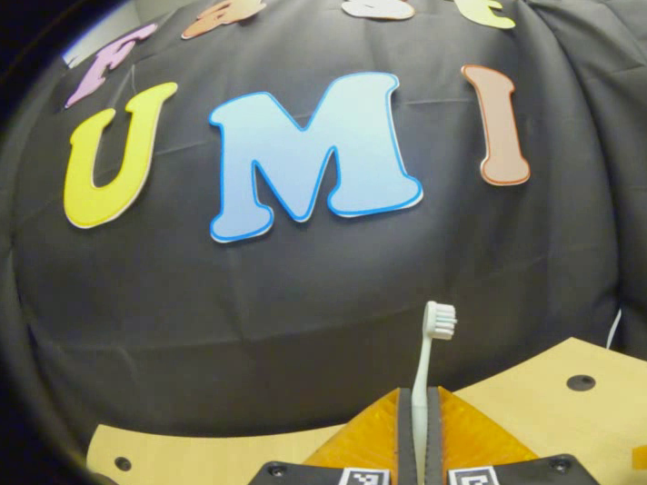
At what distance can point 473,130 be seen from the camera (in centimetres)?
51.5

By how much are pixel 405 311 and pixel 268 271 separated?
0.867 feet

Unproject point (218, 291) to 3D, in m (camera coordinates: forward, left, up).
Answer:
(0.499, 0.198, -0.095)

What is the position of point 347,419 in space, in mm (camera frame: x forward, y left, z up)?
(492, -18, -409)

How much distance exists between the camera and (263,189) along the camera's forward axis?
0.52 m

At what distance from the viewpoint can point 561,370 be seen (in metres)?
0.40

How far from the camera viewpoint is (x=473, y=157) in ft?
1.69

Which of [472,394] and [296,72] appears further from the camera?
[296,72]

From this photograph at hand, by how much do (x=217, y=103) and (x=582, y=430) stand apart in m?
0.98

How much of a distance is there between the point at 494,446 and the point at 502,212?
1.915 ft

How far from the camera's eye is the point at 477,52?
538 millimetres

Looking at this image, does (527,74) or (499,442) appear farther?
(527,74)

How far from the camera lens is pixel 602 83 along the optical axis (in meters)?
0.43

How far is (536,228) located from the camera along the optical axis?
528 millimetres

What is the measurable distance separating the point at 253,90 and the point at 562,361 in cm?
97.3

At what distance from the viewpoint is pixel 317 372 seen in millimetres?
494

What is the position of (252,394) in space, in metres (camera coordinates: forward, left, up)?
(0.485, 0.166, -0.326)

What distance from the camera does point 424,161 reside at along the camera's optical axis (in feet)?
1.67

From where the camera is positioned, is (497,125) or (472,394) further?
(497,125)

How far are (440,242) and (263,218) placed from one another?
1.092 feet

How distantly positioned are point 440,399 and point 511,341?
1.896 ft
